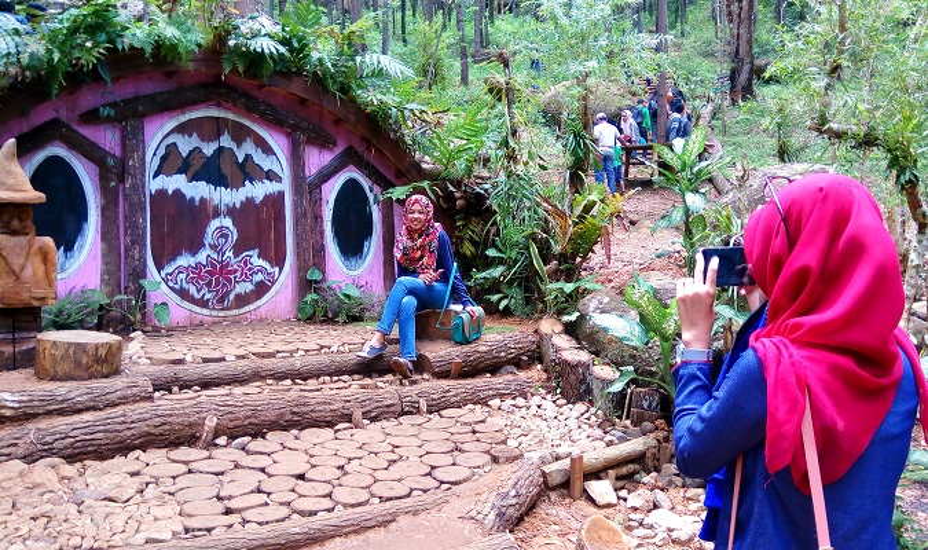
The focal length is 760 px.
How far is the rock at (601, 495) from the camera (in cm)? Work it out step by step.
Edge pixels: (586, 492), (616, 492)
True size ≈ 18.2 cm
Size in pixels = 616 − 586 = 30 px
Depth = focal length × true size / size in pixels = 760 × 18.2 / 30 = 461.1 cm
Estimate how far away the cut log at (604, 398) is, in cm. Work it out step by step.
Edge pixels: (605, 364), (609, 417)
True size ≈ 38.9 cm
Size in pixels = √((609 − 605)² + (417 − 364)²) = 53 px
Depth = focal length × true size / size in pixels = 760 × 38.9 / 53 = 557.8 cm
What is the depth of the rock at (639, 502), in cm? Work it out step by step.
Edge pixels: (626, 501), (653, 501)
True size ≈ 17.0 cm
Size in pixels = 653 − 626 = 27 px
Depth = focal length × true size / size in pixels = 760 × 17.0 / 27 = 478.5 cm
